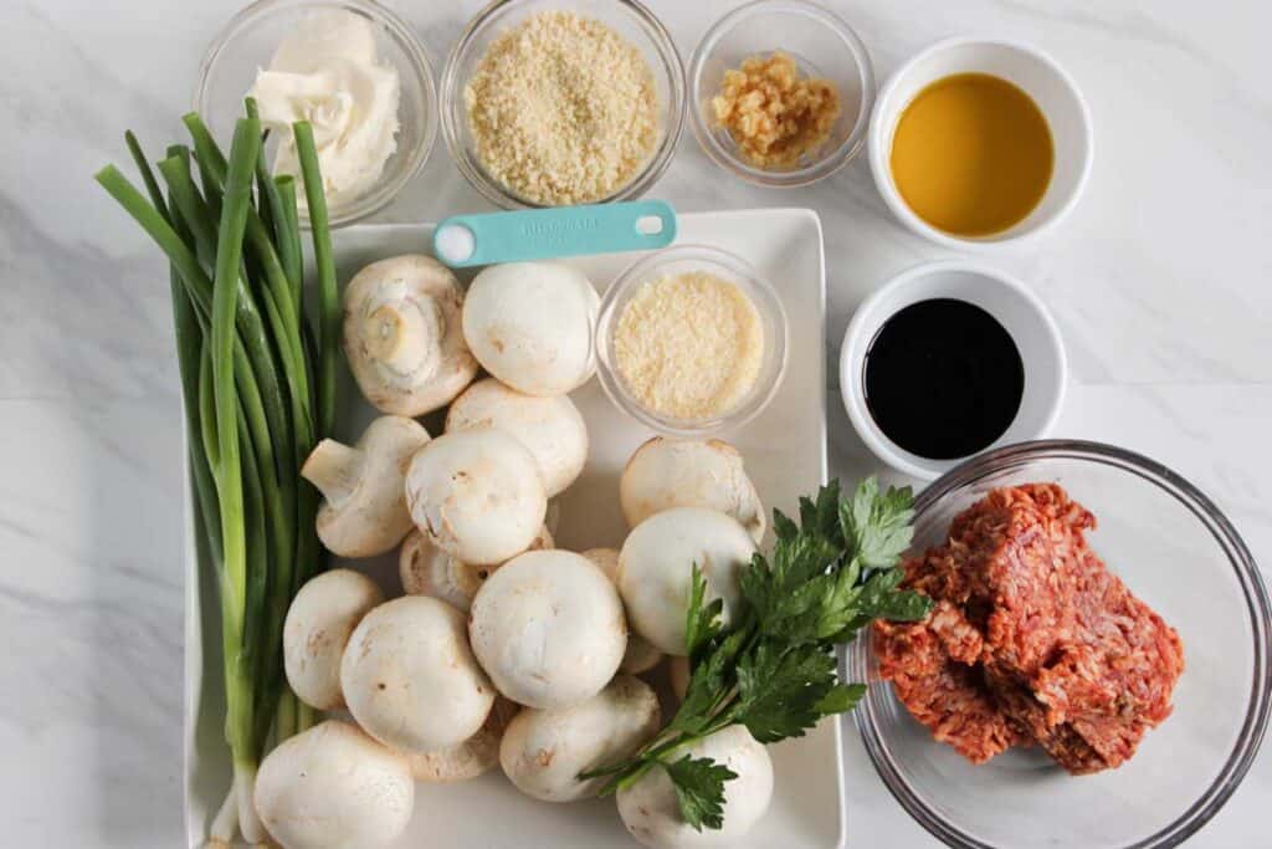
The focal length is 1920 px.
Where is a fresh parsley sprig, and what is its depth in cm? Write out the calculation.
Location: (781, 638)
Edges: (608, 793), (906, 487)
Size in pixels = sqrt((906 - 608)^2 + (793 - 487)^2) = 427 px
Real size: about 13.3 cm
Distance from the camera = focal length * real size / size in pixels = 1920 * 13.3 / 427 = 59.8 cm
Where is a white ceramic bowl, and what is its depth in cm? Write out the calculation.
Location: (993, 302)
Edges: (840, 371), (1058, 337)
Size in pixels = sqrt((1058 - 840)^2 + (371 - 337)^2) = 221 px
Real size: about 7.7 cm
Distance from the camera = focal length * real size / size in pixels = 1920 * 7.7 / 221 = 66.9 cm
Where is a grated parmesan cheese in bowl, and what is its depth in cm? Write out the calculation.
Location: (691, 341)
Edges: (596, 332), (785, 351)
Size in pixels = sqrt((785 - 596)^2 + (351 - 332)^2) = 190 px
Real size: about 6.5 cm
Distance from the camera = focal length * real size / size in pixels = 1920 * 6.5 / 190 = 65.7 cm
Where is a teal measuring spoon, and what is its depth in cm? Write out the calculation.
Location: (552, 233)
Edges: (432, 244), (675, 223)
Size in pixels = sqrt((675 - 432)^2 + (244 - 223)^2) = 244 px
Real size: about 8.3 cm
Distance from the camera = focal length * real size / size in pixels = 1920 * 8.3 / 244 = 65.3 cm
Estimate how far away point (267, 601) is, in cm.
65.1
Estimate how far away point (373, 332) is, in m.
0.634
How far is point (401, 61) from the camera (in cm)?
69.6
